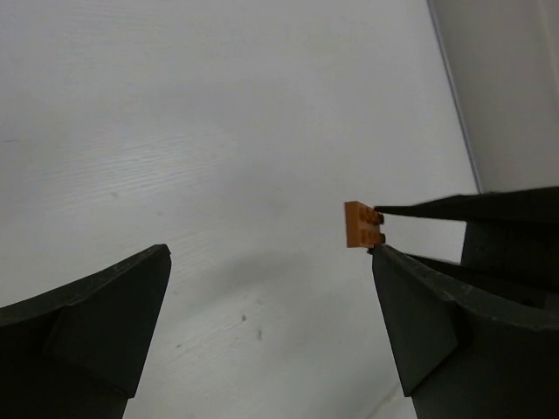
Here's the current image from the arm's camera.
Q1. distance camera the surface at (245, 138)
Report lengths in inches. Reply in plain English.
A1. Looking through the camera, the surface at (245, 138) is about 14.8 inches away.

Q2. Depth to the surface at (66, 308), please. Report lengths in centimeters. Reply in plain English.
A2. The surface at (66, 308) has a depth from the camera of 8.1 centimeters.

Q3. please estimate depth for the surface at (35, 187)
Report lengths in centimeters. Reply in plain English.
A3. The surface at (35, 187) sits 26.1 centimeters from the camera.

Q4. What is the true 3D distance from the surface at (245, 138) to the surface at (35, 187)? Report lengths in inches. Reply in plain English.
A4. The distance of the surface at (245, 138) from the surface at (35, 187) is about 7.8 inches.

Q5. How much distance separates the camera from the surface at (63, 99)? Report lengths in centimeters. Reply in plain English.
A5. The depth of the surface at (63, 99) is 27.7 centimeters.

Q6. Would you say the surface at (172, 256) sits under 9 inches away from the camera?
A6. no

